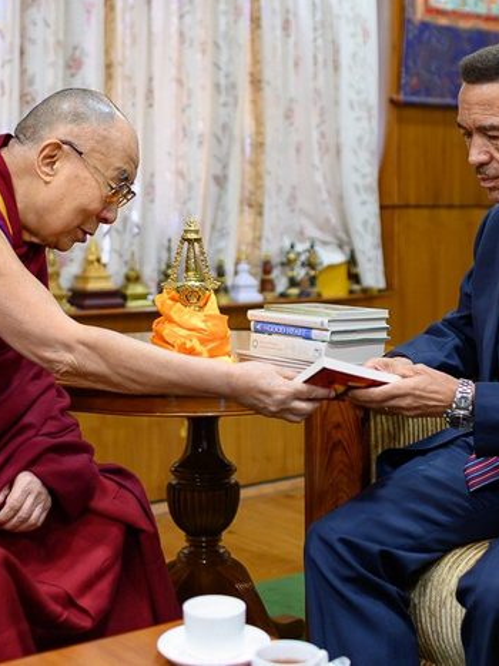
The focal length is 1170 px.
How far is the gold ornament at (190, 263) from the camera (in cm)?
261.3
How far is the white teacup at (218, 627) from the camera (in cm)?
134.6
